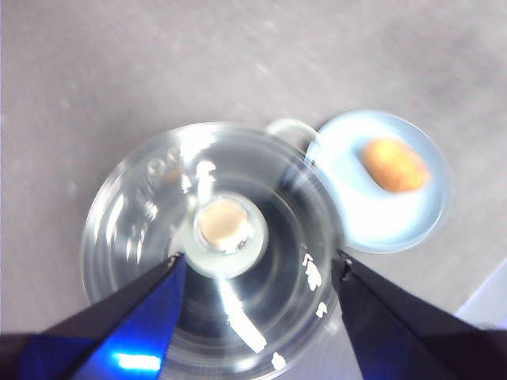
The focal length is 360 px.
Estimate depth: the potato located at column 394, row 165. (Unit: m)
0.469 meters
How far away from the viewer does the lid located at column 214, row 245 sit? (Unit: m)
0.280 meters
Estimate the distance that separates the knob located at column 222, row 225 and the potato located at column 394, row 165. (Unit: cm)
28.4 centimeters
